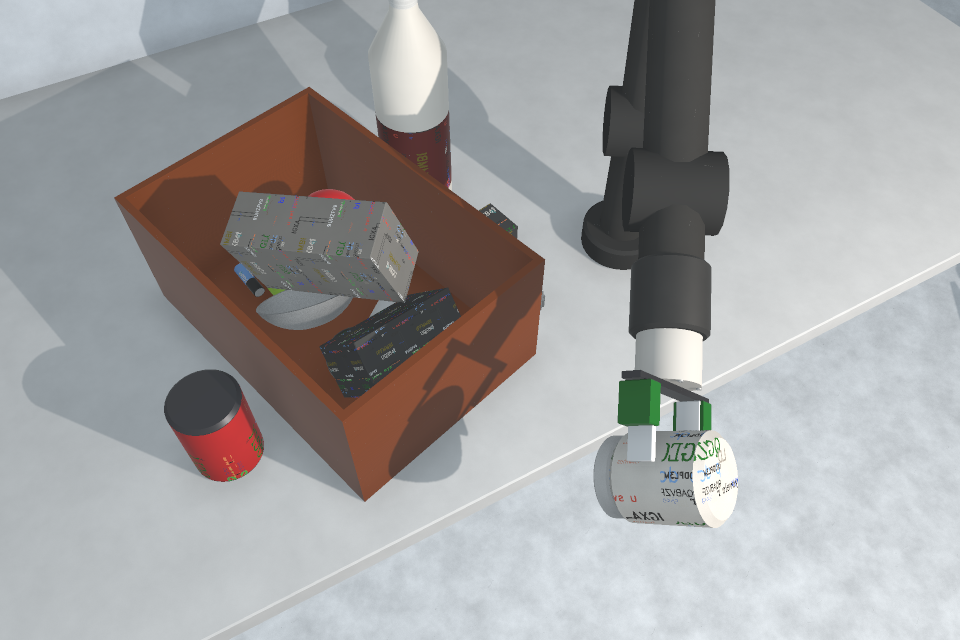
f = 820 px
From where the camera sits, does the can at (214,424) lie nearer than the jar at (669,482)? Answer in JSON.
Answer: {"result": false}
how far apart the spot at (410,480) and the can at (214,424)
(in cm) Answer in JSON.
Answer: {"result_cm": 20.9}
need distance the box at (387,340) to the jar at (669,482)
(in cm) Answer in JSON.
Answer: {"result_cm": 31.4}
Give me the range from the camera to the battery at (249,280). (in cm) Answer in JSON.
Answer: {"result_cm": 99.3}
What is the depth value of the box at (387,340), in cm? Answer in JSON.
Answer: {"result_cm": 80.4}
